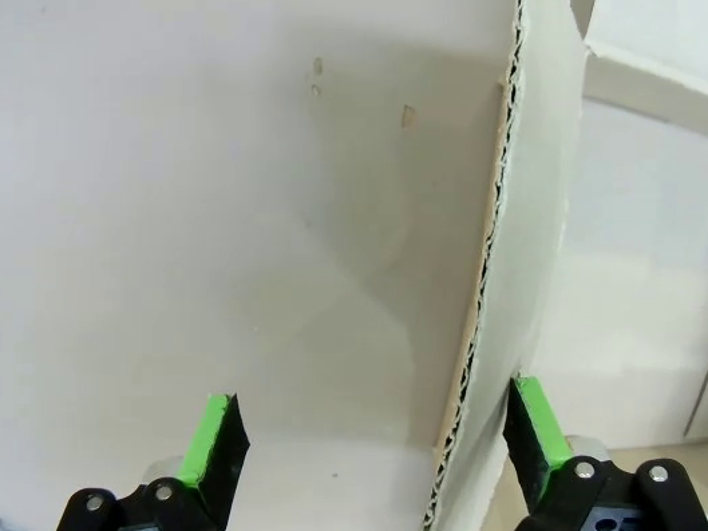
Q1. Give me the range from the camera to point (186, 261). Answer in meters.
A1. 0.285 m

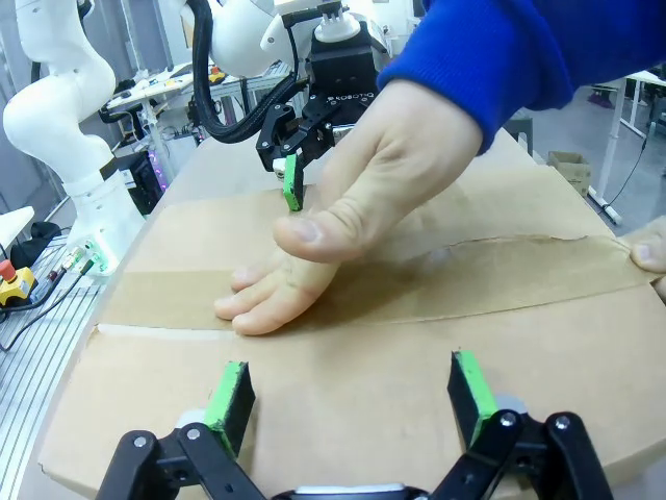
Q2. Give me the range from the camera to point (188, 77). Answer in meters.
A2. 1.834 m

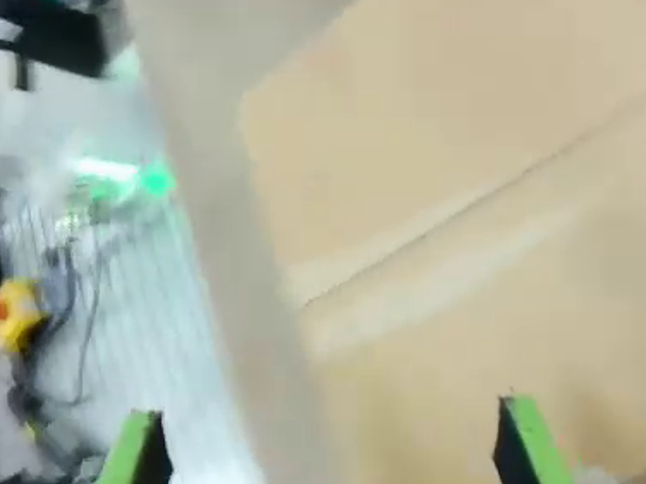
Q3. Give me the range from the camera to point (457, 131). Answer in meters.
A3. 0.258 m

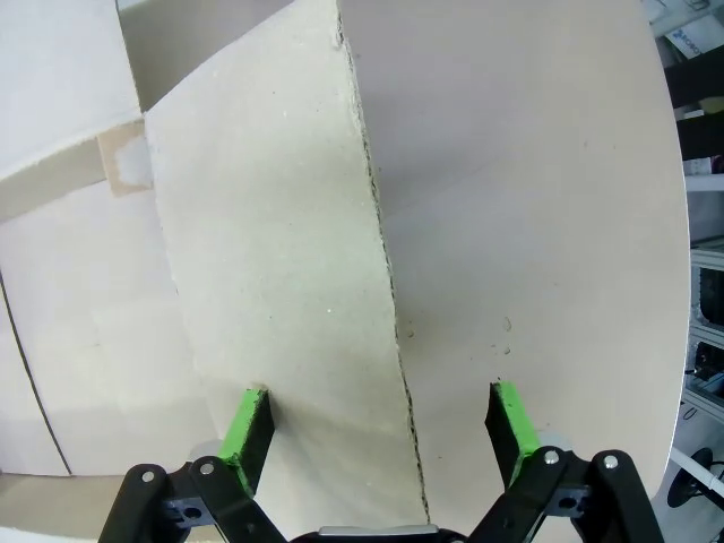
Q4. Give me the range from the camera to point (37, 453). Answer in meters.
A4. 0.288 m

